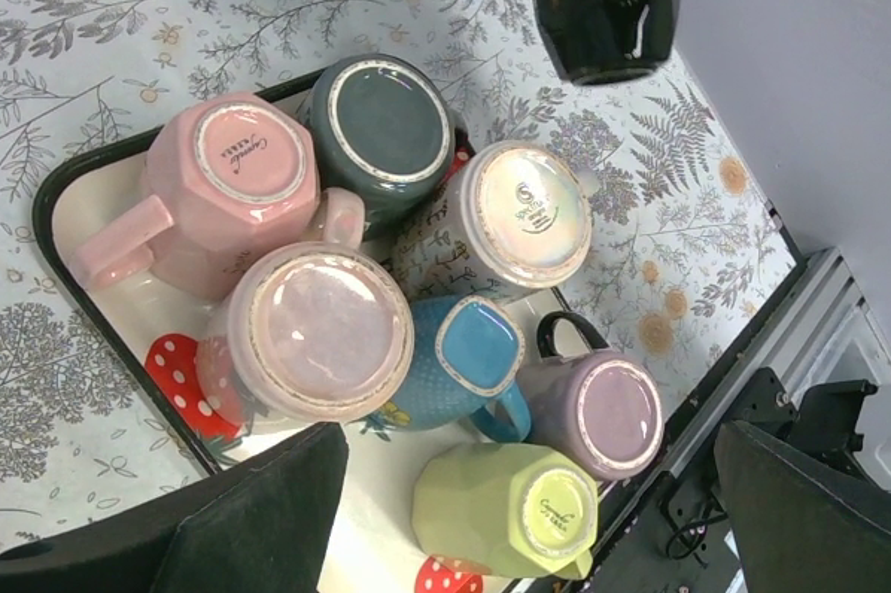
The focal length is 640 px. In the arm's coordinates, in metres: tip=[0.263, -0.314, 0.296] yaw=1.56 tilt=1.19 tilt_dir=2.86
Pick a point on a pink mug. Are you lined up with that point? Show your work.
Pink mug: pixel (227, 206)
Where the gripper would land if lowered straight down: (273, 469)
Error right in the image ≈ -0.054 m
Error up in the image ≈ 0.107 m
Image right, in the arm's axes = (cos(yaw), sin(yaw)) = (cos(1.56), sin(1.56)) = (0.011, 1.000)
Image up, in the arm's axes = (-sin(yaw), cos(yaw)) = (-1.000, 0.011)
Move = error right × image right + error up × image up = -0.054 × (0.011, 1.000) + 0.107 × (-1.000, 0.011) = (-0.108, -0.053) m
Goal = tip + move = (0.263, -0.314) + (-0.108, -0.053) = (0.155, -0.367) m
Length of the move = √((-0.108)² + (-0.053)²) = 0.120 m
Lined up (within 0.02 m)? 0.120 ≥ 0.02, so no
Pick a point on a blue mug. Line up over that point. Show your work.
Blue mug: pixel (468, 338)
Where the gripper would land if lowered straight down: (273, 469)
Error right in the image ≈ 0.069 m
Error up in the image ≈ 0.067 m
Image right, in the arm's axes = (cos(yaw), sin(yaw)) = (cos(1.56), sin(1.56)) = (0.011, 1.000)
Image up, in the arm's axes = (-sin(yaw), cos(yaw)) = (-1.000, 0.011)
Move = error right × image right + error up × image up = 0.069 × (0.011, 1.000) + 0.067 × (-1.000, 0.011) = (-0.066, 0.070) m
Goal = tip + move = (0.263, -0.314) + (-0.066, 0.070) = (0.197, -0.244) m
Length of the move = √((-0.066)² + 0.070²) = 0.096 m
Already lined up (within 0.02 m)? 0.096 ≥ 0.02, so no
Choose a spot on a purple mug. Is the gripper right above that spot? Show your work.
Purple mug: pixel (590, 392)
Where the gripper would land if lowered straight down: (273, 469)
Error right in the image ≈ 0.164 m
Error up in the image ≈ 0.050 m
Image right, in the arm's axes = (cos(yaw), sin(yaw)) = (cos(1.56), sin(1.56)) = (0.011, 1.000)
Image up, in the arm's axes = (-sin(yaw), cos(yaw)) = (-1.000, 0.011)
Move = error right × image right + error up × image up = 0.164 × (0.011, 1.000) + 0.050 × (-1.000, 0.011) = (-0.048, 0.165) m
Goal = tip + move = (0.263, -0.314) + (-0.048, 0.165) = (0.215, -0.149) m
Length of the move = √((-0.048)² + 0.165²) = 0.172 m
Lined up (within 0.02 m)? 0.172 ≥ 0.02, so no
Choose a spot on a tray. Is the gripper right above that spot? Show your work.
Tray: pixel (380, 578)
Where the gripper would land if lowered straight down: (273, 469)
Error right in the image ≈ 0.069 m
Error up in the image ≈ -0.065 m
Image right, in the arm's axes = (cos(yaw), sin(yaw)) = (cos(1.56), sin(1.56)) = (0.011, 1.000)
Image up, in the arm's axes = (-sin(yaw), cos(yaw)) = (-1.000, 0.011)
Move = error right × image right + error up × image up = 0.069 × (0.011, 1.000) + (-0.065) × (-1.000, 0.011) = (0.066, 0.068) m
Goal = tip + move = (0.263, -0.314) + (0.066, 0.068) = (0.329, -0.246) m
Length of the move = √(0.066² + 0.068²) = 0.095 m
Lined up (within 0.02 m)? 0.095 ≥ 0.02, so no
